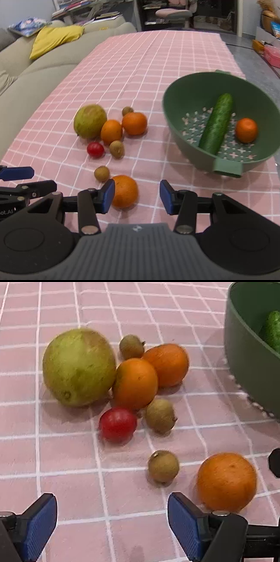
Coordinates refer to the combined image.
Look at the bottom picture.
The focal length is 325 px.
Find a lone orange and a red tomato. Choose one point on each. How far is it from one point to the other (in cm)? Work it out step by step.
Lone orange: pixel (227, 482), depth ~ 21.5 cm
Red tomato: pixel (117, 425), depth ~ 25.3 cm
Gap in the image plane ~ 8.6 cm
Depth gap = 25.3 - 21.5 = 3.8 cm
Total distance = sqrt(gap in the image plane**2 + depth gap**2) = sqrt(8.6**2 + 3.8**2) = 9.4 cm
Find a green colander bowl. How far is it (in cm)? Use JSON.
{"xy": [249, 376], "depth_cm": 28.5}
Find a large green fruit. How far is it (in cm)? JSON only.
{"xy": [78, 366], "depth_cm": 24.2}
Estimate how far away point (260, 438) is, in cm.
28.8
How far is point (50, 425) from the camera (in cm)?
27.0
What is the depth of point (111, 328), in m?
0.361
